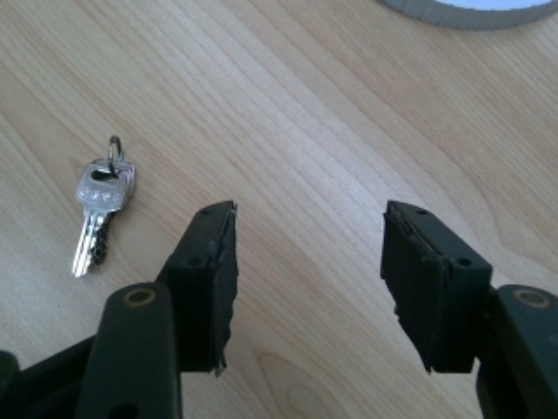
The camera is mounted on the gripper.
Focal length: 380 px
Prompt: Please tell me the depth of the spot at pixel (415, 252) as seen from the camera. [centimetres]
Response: 8.1 cm

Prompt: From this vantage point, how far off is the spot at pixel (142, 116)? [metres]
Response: 0.189 m

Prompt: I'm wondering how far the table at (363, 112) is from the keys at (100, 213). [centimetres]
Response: 13.5 cm

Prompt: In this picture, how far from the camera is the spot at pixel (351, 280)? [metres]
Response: 0.180 m

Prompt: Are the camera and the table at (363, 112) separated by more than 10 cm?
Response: yes

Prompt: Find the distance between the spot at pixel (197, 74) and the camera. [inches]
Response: 7.6 in

